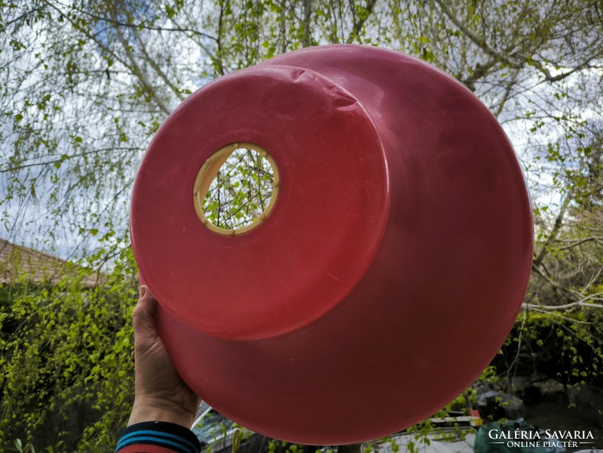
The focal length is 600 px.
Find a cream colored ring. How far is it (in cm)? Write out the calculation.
Location: (212, 173)
Edges: (208, 227), (252, 143)
Size in pixels = √((252 − 208)² + (227 − 143)²) = 95 px
Actual size ≈ 9.8 cm
Depth = focal length × actual size ÷ size in pixels = 600 × 9.8 ÷ 95 = 61.9 cm
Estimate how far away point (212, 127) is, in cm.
62.1
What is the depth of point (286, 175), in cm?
57.8
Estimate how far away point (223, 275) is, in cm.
58.2
